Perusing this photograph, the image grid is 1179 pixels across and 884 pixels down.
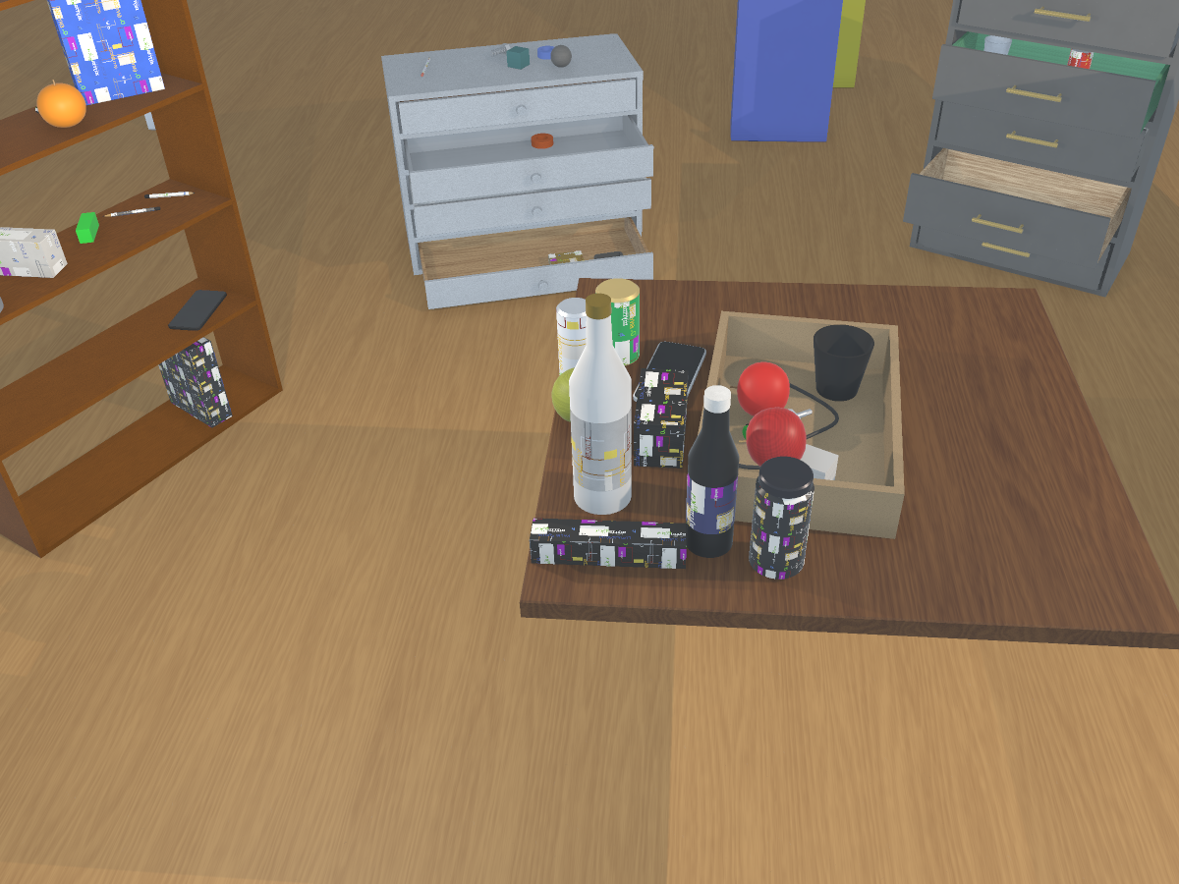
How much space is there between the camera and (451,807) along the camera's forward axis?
179.3 cm

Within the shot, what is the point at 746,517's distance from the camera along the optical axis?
55.18 inches

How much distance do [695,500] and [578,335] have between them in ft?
1.219

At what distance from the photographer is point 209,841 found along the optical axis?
1.757 meters

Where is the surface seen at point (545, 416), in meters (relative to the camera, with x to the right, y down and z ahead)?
(-0.104, -0.059, 2.605)

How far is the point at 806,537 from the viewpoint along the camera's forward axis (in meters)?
1.298

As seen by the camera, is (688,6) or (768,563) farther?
(688,6)

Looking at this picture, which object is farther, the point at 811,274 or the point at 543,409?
the point at 811,274

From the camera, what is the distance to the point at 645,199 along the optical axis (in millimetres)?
2930

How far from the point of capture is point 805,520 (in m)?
1.270

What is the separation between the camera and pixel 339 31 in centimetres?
479.6

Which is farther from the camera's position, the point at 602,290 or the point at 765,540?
the point at 602,290

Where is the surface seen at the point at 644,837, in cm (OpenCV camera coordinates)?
(8.7, 62.8, 174.4)

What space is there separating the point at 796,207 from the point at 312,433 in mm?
1690

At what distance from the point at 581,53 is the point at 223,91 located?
1907 mm

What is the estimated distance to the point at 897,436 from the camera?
141.6 centimetres

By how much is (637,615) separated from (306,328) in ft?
6.198
